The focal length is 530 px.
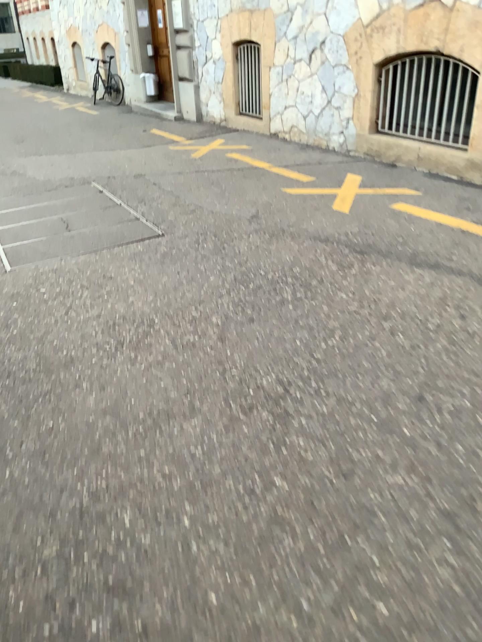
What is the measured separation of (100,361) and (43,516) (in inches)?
36.0

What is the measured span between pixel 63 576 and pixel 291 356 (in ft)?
4.27

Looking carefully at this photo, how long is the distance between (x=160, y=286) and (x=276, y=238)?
1.00 metres

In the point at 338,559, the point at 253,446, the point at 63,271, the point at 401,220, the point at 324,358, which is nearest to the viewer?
the point at 338,559

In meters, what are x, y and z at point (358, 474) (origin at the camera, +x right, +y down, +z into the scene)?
(0.40, 0.53, 1.77)

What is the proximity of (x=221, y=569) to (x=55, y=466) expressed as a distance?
772 millimetres

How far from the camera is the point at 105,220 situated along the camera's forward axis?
455cm

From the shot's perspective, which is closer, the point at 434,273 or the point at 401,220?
the point at 434,273

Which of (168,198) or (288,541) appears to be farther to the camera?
(168,198)

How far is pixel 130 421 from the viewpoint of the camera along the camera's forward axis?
212 centimetres

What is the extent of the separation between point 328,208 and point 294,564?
10.8ft

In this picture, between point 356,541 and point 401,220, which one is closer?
point 356,541

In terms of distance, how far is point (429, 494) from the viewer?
1677 mm

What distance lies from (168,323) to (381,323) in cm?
109

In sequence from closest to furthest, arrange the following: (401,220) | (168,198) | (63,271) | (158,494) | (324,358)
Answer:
(158,494)
(324,358)
(63,271)
(401,220)
(168,198)

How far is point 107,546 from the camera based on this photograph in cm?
160

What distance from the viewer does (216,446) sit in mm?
1947

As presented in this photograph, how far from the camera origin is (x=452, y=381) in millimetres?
2164

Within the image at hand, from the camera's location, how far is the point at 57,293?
3287mm

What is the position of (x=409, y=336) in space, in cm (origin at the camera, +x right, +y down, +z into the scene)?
(79, 10, 249)

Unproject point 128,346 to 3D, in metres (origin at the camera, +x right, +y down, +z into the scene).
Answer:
(-0.56, 0.16, 2.63)

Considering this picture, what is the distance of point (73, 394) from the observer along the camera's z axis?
232 centimetres

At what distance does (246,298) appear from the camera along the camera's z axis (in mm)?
2979
